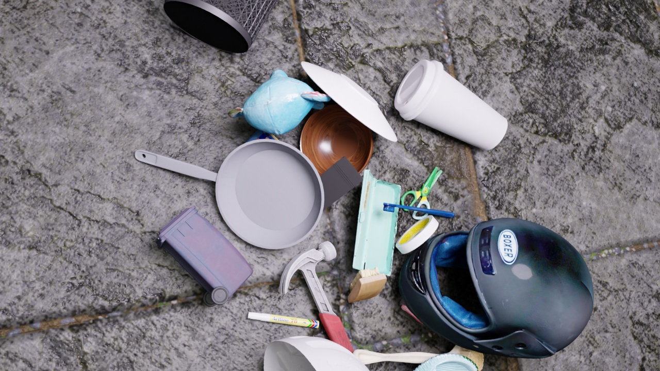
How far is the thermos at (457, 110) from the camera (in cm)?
98.7
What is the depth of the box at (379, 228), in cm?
91.5
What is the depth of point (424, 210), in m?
0.939
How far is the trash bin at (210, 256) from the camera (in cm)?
81.9
